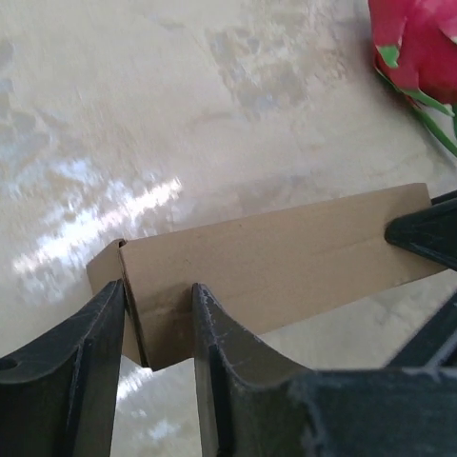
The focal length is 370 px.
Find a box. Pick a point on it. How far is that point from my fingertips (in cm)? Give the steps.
Where the fingertips would meet: pixel (158, 293), depth ≈ 14.8 cm
Box: pixel (282, 267), depth ≈ 16.9 cm
Ahead = object depth − fingertip depth = 16.9 − 14.8 = 2.1 cm
Right of the fingertips ≈ 5.5 cm
Down from the fingertips ≈ -0.8 cm
Total distance = √(ahead² + right² + down²) = √(2.1² + 5.5² + (-0.8)²) = 5.9 cm
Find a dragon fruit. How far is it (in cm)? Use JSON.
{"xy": [426, 38], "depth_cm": 28.8}
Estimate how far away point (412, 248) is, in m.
0.189
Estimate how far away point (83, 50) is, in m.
0.258
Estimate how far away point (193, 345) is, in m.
0.148
